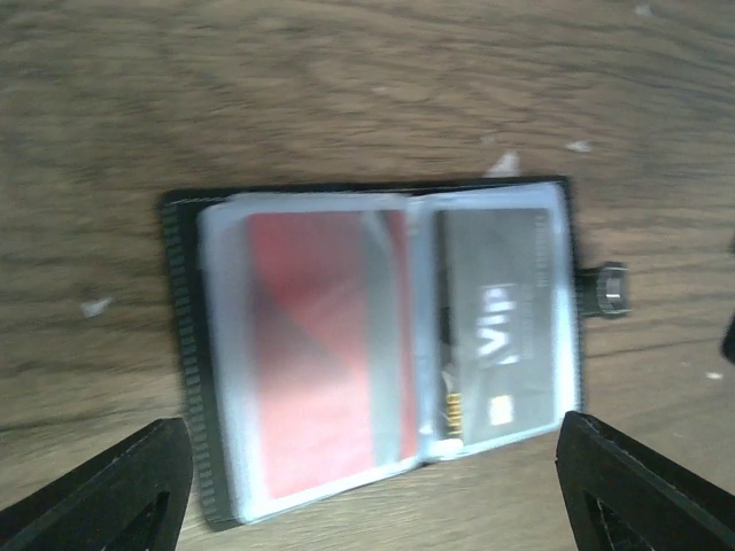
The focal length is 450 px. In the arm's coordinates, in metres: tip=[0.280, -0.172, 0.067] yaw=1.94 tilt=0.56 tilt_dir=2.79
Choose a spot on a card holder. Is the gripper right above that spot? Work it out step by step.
Card holder: pixel (376, 332)
Spot straight below the gripper: (315, 388)
Gap right in the image ≈ 0.020 m
Gap up in the image ≈ 0.017 m
Image right, in the arm's axes = (cos(yaw), sin(yaw)) = (cos(1.94), sin(1.94)) = (-0.361, 0.933)
Image up, in the arm's axes = (-sin(yaw), cos(yaw)) = (-0.933, -0.361)
Move = gap right · image right + gap up · image up = 0.020 · (-0.361, 0.933) + 0.017 · (-0.933, -0.361) = (-0.023, 0.013) m
Target = tip + move = (0.280, -0.172) + (-0.023, 0.013) = (0.257, -0.159) m
Length of the move = √((-0.023)² + 0.013²) = 0.026 m
Lined up (within 0.02 m)? 0.026 ≥ 0.02, so no
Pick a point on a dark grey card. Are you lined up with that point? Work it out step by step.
Dark grey card: pixel (496, 255)
Spot straight below the gripper: (315, 388)
Gap right in the image ≈ 0.069 m
Gap up in the image ≈ 0.042 m
Image right, in the arm's axes = (cos(yaw), sin(yaw)) = (cos(1.94), sin(1.94)) = (-0.361, 0.933)
Image up, in the arm's axes = (-sin(yaw), cos(yaw)) = (-0.933, -0.361)
Move = gap right · image right + gap up · image up = 0.069 · (-0.361, 0.933) + 0.042 · (-0.933, -0.361) = (-0.064, 0.049) m
Target = tip + move = (0.280, -0.172) + (-0.064, 0.049) = (0.216, -0.123) m
Length of the move = √((-0.064)² + 0.049²) = 0.081 m
Lined up (within 0.02 m)? 0.081 ≥ 0.02, so no
